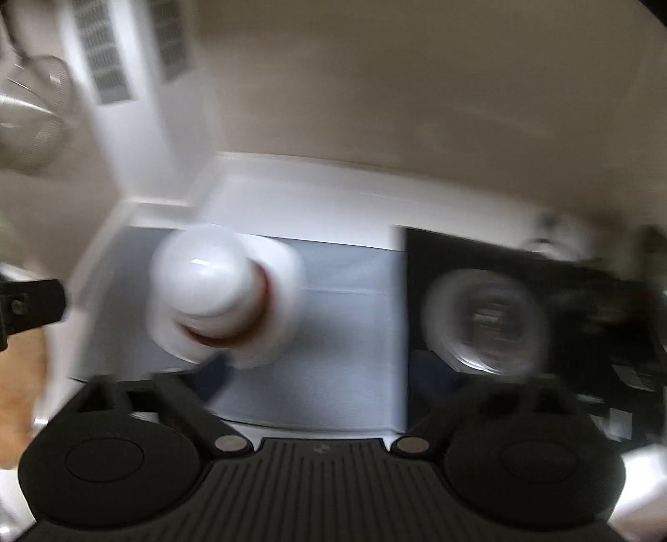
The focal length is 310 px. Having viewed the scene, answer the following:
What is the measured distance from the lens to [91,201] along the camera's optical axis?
15.68 inches

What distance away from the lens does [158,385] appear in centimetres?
7.7

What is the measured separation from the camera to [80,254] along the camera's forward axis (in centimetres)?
39.8

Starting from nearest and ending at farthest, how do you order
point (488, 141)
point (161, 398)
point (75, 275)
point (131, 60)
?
1. point (161, 398)
2. point (131, 60)
3. point (75, 275)
4. point (488, 141)

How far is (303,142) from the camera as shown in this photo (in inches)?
20.88

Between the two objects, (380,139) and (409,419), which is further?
(380,139)

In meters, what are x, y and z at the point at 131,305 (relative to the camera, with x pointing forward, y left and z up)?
(0.427, 0.311, -0.046)

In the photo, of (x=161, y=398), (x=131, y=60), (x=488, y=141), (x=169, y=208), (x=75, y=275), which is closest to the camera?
(x=161, y=398)

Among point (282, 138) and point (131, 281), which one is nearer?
point (131, 281)

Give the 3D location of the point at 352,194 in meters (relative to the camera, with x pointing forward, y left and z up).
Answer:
(0.591, -0.052, 0.161)

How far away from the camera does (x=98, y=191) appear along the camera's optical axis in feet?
1.351

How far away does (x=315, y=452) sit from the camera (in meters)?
0.055

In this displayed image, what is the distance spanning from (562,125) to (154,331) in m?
0.747

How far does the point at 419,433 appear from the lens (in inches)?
2.39

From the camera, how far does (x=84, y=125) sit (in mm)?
323

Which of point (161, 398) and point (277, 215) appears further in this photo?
point (277, 215)

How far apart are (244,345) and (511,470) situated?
0.370 metres

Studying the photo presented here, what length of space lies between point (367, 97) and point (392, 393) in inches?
17.42

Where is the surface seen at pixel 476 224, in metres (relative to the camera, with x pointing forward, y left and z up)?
(0.574, -0.308, 0.108)

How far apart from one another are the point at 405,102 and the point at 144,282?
0.511m

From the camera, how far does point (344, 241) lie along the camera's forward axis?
1.724ft

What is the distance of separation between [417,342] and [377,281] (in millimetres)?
115

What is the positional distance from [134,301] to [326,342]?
1.025 ft
